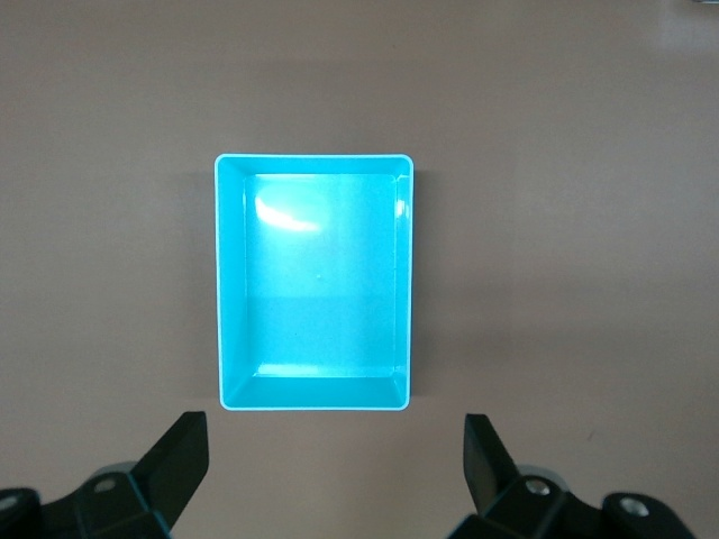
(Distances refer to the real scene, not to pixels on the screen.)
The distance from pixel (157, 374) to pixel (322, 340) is twenty-five centimetres.
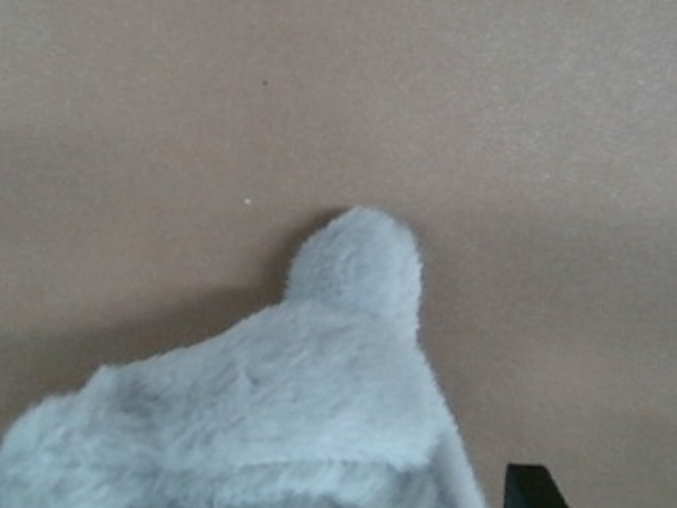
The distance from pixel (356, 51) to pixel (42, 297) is nine centimetres.
